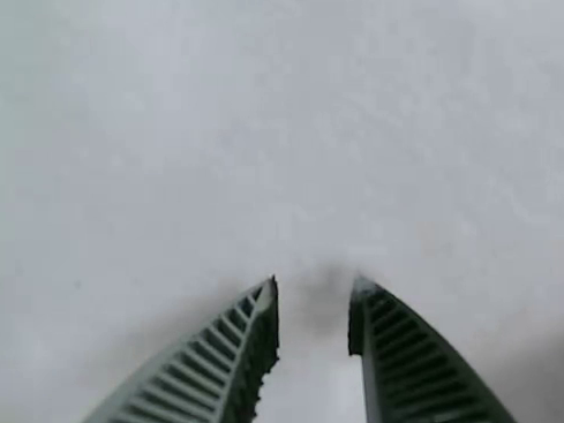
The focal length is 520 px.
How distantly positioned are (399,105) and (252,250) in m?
0.05

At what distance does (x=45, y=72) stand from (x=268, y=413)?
102 mm

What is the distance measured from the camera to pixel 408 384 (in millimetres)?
95

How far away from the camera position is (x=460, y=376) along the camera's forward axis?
0.312 ft

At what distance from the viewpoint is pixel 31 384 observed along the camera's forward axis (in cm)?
14.1

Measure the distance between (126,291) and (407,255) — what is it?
72 millimetres

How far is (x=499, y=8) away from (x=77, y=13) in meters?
0.10

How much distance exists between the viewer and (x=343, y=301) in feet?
0.43

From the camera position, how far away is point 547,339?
13.0 cm

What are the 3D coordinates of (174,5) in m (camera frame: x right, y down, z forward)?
(-0.026, -0.050, 0.126)

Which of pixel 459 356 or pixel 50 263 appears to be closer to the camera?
pixel 459 356

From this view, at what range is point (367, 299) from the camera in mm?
120

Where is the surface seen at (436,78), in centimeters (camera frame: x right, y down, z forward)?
(3.7, -3.2, 12.4)

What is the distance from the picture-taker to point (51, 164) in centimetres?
13.3

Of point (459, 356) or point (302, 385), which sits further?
point (302, 385)

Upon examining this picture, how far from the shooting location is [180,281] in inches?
5.28

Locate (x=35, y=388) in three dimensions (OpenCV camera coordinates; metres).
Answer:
(-0.064, 0.046, 0.140)

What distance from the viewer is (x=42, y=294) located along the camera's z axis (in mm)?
137

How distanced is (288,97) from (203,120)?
0.85 inches

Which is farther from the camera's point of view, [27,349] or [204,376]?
[27,349]
